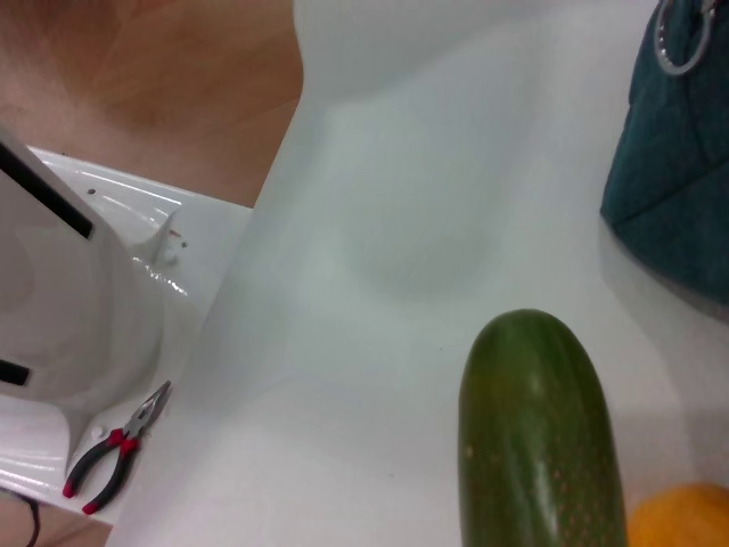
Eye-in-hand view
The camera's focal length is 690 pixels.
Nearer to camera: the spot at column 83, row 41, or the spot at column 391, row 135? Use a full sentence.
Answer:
When the spot at column 83, row 41 and the spot at column 391, row 135 are compared by distance to the camera, the closer is the spot at column 391, row 135.
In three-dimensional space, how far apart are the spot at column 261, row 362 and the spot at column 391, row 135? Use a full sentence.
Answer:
A string stretched from the spot at column 261, row 362 to the spot at column 391, row 135 would measure 12.6 centimetres.
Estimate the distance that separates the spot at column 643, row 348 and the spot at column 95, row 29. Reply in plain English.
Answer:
Straight-line distance, the spot at column 643, row 348 to the spot at column 95, row 29: 129.3 centimetres.
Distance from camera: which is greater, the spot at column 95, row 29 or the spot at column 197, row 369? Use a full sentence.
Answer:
Comparing the spot at column 197, row 369 and the spot at column 95, row 29, the more distant object is the spot at column 95, row 29.
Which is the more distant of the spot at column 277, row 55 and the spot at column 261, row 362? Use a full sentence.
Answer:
From the camera's viewpoint, the farther of the spot at column 277, row 55 and the spot at column 261, row 362 is the spot at column 277, row 55.
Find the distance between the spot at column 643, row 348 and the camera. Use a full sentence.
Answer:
In this image, the depth of the spot at column 643, row 348 is roughly 30.7 centimetres.
